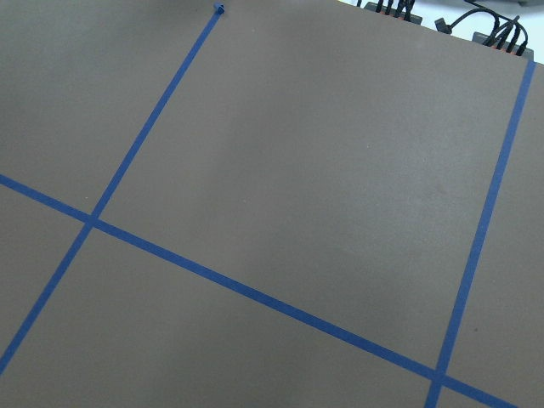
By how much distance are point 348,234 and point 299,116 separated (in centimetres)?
15.6

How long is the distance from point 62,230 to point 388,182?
1.204 ft

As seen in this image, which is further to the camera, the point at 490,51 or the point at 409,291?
the point at 490,51

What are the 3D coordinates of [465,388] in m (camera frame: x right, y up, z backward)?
(0.181, -0.175, -0.368)

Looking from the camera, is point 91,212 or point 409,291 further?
point 91,212

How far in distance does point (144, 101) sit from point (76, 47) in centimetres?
13.6

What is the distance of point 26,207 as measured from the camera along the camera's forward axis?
0.446m

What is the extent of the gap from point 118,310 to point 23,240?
0.139 meters

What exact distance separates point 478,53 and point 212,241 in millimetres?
406

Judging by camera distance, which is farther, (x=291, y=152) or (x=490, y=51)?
(x=490, y=51)

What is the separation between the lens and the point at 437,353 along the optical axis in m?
0.380

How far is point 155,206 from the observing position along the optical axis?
44.2 centimetres

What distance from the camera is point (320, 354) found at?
38.3cm

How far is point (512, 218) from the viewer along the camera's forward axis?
422 millimetres

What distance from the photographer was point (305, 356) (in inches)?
15.08

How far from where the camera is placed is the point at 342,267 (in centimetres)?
41.1

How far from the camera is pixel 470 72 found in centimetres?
48.8

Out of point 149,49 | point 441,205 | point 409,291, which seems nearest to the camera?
point 409,291

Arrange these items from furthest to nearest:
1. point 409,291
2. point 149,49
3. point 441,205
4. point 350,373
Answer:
point 149,49 > point 441,205 > point 409,291 > point 350,373

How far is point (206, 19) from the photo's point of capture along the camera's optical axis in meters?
0.531

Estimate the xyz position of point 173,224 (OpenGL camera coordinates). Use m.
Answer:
(-0.109, -0.024, -0.434)

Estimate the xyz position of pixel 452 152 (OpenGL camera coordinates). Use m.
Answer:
(0.206, 0.058, -0.452)

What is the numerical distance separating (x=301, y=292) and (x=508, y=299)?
0.683 ft
